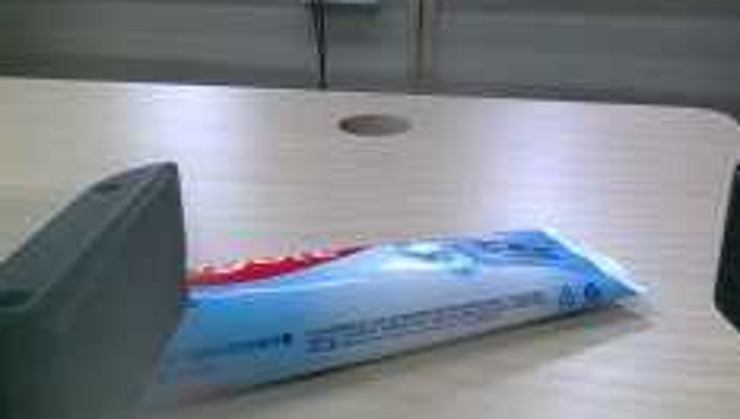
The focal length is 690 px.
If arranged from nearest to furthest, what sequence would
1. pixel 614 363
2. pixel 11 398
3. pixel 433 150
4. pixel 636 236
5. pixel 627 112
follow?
pixel 11 398, pixel 614 363, pixel 636 236, pixel 433 150, pixel 627 112

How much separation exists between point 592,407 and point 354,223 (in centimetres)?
14.5

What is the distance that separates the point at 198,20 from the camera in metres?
1.474

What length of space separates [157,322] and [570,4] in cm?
141.9

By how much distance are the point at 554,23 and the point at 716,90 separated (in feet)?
1.209

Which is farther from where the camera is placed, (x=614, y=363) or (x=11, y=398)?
(x=614, y=363)

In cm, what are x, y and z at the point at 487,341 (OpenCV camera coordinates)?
(4.0, 4.4, 23.4)

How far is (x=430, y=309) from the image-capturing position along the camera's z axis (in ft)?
0.723

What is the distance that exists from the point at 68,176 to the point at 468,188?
21.4 centimetres

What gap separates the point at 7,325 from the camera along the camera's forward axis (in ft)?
0.205

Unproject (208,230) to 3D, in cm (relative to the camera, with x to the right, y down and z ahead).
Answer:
(-7.2, 0.9, 31.2)

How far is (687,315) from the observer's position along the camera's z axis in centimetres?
24.7

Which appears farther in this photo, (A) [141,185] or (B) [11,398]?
(A) [141,185]

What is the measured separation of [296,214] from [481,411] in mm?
153

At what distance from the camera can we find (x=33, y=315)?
63 mm

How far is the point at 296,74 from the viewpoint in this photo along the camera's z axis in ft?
4.918

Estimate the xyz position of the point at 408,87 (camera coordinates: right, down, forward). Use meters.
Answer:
(0.084, -0.270, 1.498)

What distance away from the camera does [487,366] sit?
0.729 feet

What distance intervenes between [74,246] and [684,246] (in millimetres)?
279

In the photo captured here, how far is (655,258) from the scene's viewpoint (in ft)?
0.942

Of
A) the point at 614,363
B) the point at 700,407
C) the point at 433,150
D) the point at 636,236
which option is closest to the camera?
the point at 700,407

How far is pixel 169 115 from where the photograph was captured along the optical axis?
48.0cm
